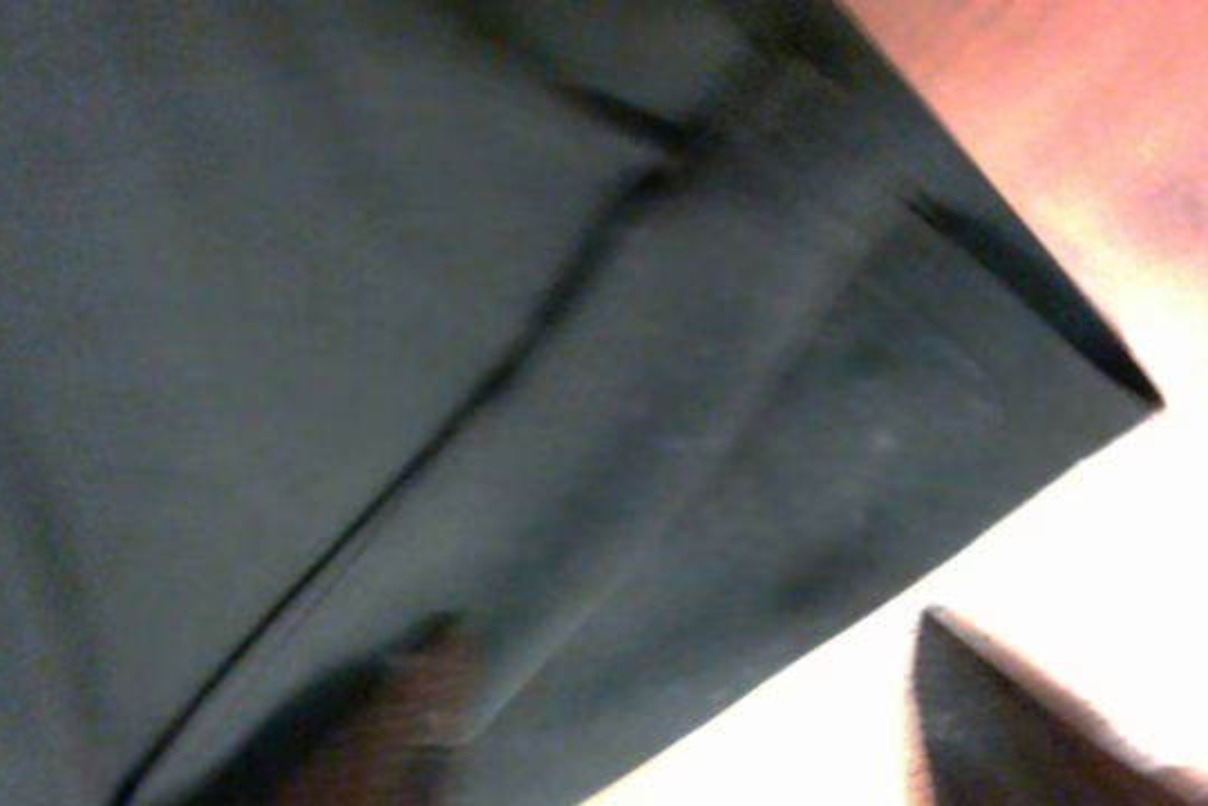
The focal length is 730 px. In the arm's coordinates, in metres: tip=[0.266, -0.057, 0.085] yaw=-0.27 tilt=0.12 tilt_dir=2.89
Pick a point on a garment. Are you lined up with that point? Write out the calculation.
Garment: pixel (526, 316)
Where the gripper would land: (732, 377)
Offset right in the image ≈ -0.052 m
Offset up in the image ≈ 0.013 m
Image right, in the arm's axes = (cos(yaw), sin(yaw)) = (cos(-0.27), sin(-0.27)) = (0.964, -0.267)
Image up, in the arm's axes = (-sin(yaw), cos(yaw)) = (0.267, 0.964)
Move = offset right × image right + offset up × image up = -0.052 × (0.964, -0.267) + 0.013 × (0.267, 0.964) = (-0.047, 0.026) m
New position = tip + move = (0.266, -0.057) + (-0.047, 0.026) = (0.219, -0.031) m
Length of the move = √((-0.047)² + 0.026²) = 0.054 m
Lined up (within 0.02 m)? 0.054 ≥ 0.02, so no
